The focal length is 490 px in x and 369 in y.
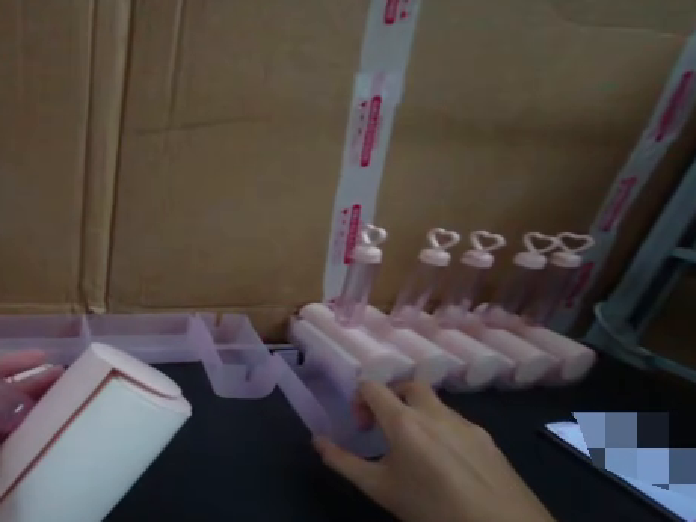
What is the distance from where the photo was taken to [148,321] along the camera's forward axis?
0.47 m

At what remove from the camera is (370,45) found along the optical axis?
44.5 centimetres

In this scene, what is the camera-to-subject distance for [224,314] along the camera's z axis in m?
0.51

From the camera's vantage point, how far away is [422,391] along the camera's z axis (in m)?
0.39

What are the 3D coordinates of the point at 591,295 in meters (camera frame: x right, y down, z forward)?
(0.275, 0.053, 0.768)

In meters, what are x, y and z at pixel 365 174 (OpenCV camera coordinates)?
(0.014, -0.112, 0.516)

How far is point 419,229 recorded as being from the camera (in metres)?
0.58

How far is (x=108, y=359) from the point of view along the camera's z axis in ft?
0.64

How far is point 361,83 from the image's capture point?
46.3 cm

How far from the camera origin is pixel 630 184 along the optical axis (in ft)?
2.31

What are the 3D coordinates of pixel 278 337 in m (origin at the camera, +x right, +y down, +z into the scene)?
(-0.076, 0.114, 0.569)

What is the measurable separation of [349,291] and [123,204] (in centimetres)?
24.1

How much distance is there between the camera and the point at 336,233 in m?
0.54
